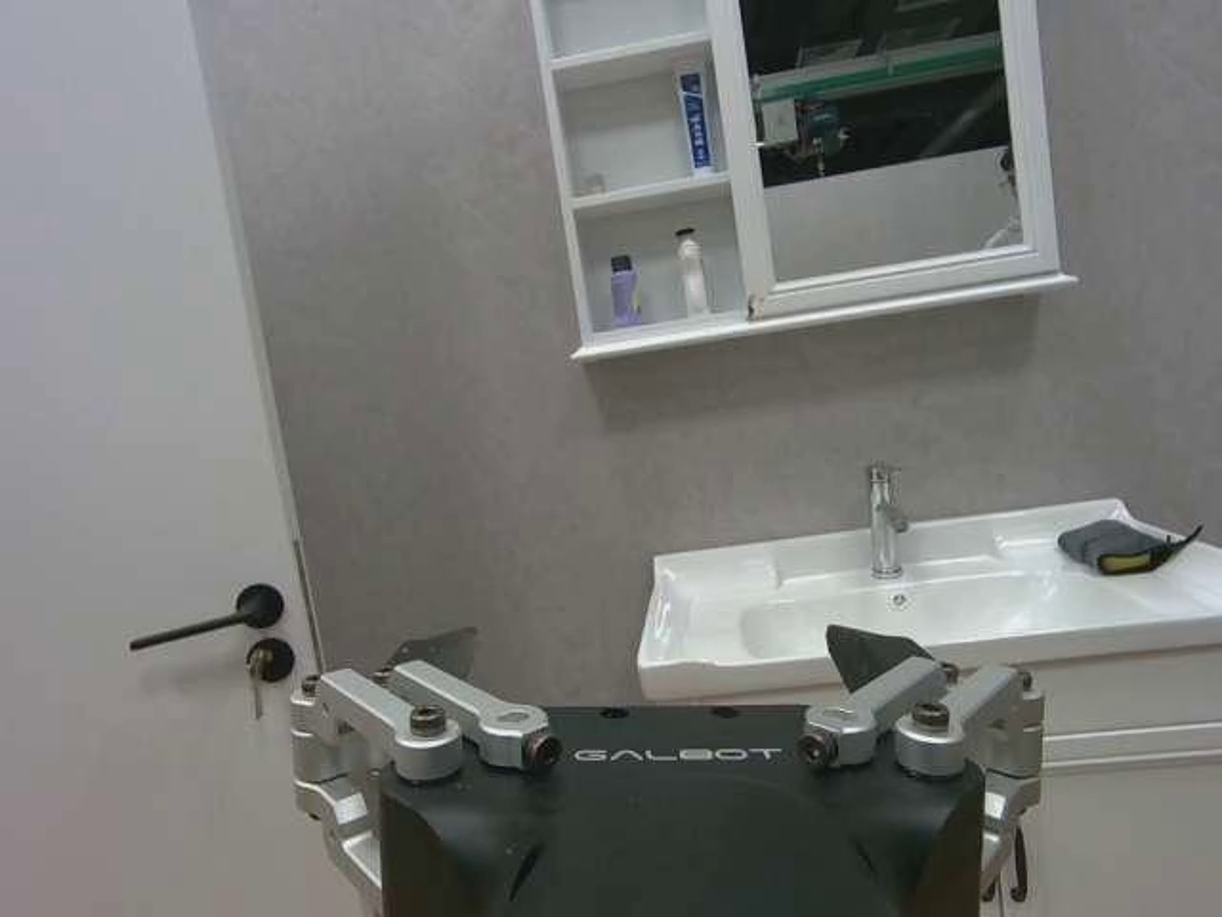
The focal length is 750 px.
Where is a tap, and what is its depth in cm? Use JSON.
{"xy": [888, 524], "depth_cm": 123.6}
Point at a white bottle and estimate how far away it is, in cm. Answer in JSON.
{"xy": [690, 249], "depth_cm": 122.2}
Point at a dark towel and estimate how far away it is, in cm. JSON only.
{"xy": [1110, 545], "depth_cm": 112.5}
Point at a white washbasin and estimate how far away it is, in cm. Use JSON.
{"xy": [990, 591], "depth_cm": 118.2}
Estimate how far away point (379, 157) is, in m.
1.34
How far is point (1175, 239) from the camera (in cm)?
122.1
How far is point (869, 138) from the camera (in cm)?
117.2
